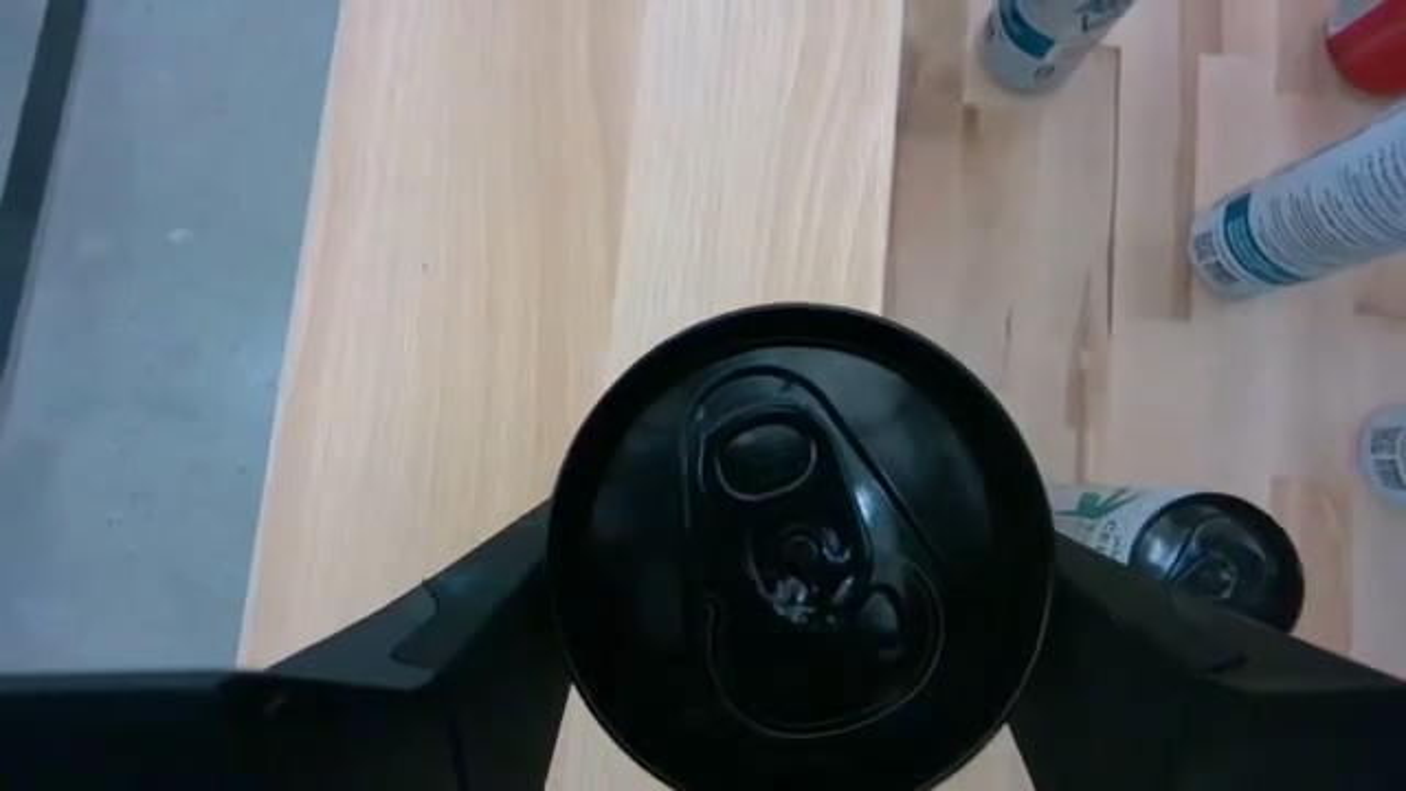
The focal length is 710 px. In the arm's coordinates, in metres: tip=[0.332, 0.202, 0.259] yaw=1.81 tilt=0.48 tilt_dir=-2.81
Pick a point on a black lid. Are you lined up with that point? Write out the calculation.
Black lid: at (802, 539)
Where the gripper would land: (775, 526)
Error right in the image ≈ 0.003 m
Error up in the image ≈ -0.001 m
Image right, in the arm's axes = (cos(yaw), sin(yaw)) = (cos(1.81), sin(1.81)) = (-0.237, 0.972)
Image up, in the arm's axes = (-sin(yaw), cos(yaw)) = (-0.972, -0.237)
Move = error right × image right + error up × image up = 0.003 × (-0.237, 0.972) + (-0.001) × (-0.972, -0.237) = (0.000, 0.003) m
Target = tip + move = (0.332, 0.202) + (0.000, 0.003) = (0.332, 0.205) m
Distance to move = √(0.000² + 0.003²) = 0.003 m
Lined up (within 0.02 m)? 0.003 < 0.02, so yes
